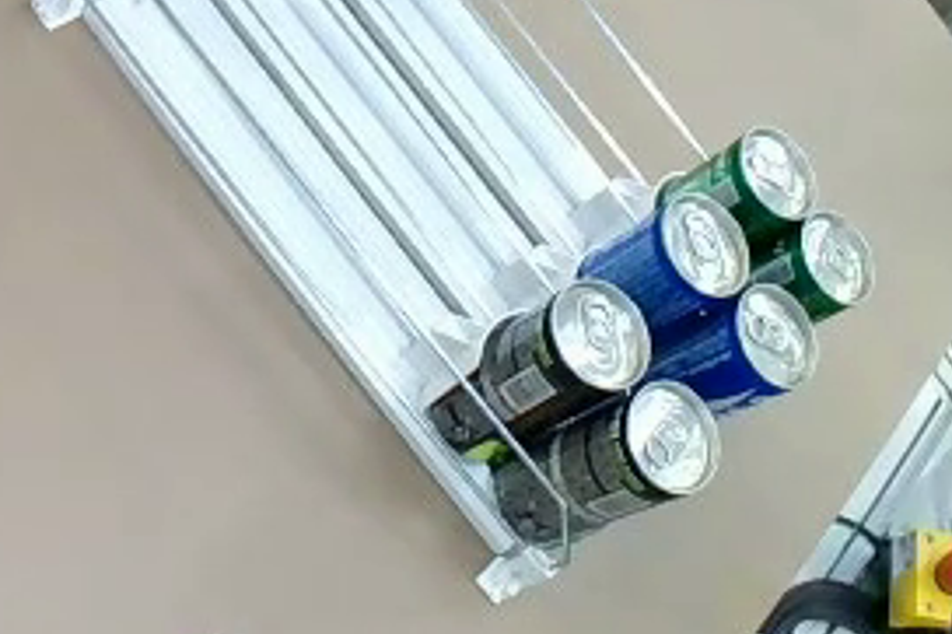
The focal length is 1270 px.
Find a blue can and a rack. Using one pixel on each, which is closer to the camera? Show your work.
Blue can: at (684, 264), depth ~ 56.8 cm
Rack: at (404, 169), depth ~ 67.7 cm
Compare the depths: 56.8 < 67.7
Closer: blue can
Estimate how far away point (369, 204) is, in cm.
65.5
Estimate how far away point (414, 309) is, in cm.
64.8
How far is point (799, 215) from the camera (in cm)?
62.1
